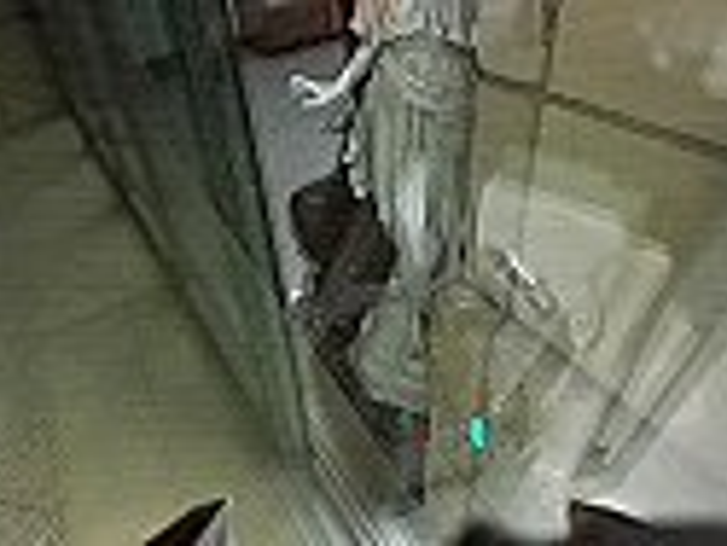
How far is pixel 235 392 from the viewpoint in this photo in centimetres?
163.9

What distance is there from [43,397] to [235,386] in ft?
2.167

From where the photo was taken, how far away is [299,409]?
3.905ft

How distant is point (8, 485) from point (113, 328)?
2.028ft

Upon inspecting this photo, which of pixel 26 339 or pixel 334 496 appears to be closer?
pixel 334 496

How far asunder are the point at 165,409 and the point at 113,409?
17.7 centimetres

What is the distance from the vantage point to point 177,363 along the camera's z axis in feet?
5.761

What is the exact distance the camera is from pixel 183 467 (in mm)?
1463

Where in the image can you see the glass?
(154, 188)

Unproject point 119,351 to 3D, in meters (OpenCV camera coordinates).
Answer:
(-0.863, 0.278, 1.805)

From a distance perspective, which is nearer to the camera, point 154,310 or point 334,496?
point 334,496

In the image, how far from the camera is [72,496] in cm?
142.0

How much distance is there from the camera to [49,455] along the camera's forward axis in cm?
150.7

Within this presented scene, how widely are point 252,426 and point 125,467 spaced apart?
0.378 metres

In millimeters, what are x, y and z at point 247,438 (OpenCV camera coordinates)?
(-341, 487, 1521)

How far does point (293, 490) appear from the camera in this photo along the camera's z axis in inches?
54.79

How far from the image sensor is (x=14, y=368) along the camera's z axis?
178.3 centimetres
